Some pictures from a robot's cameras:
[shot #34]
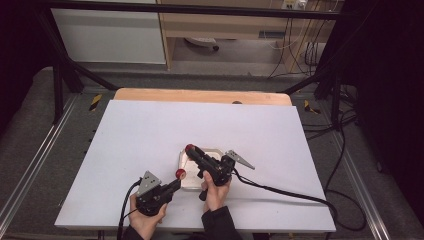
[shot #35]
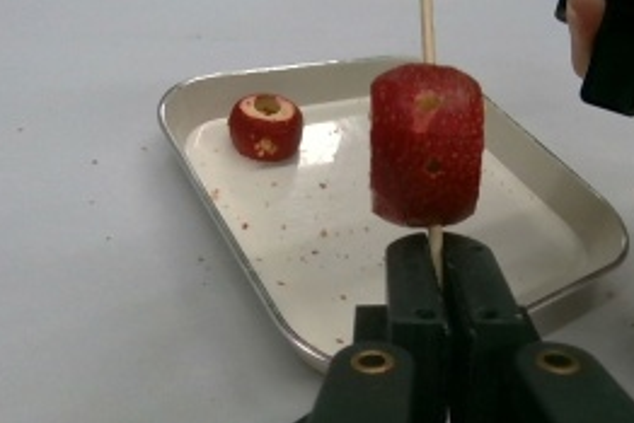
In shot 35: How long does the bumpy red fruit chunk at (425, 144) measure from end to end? The real-world length of the bumpy red fruit chunk at (425, 144) comes to approximately 2.6 cm.
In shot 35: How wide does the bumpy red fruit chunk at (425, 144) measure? The bumpy red fruit chunk at (425, 144) has a width of 1.8 cm.
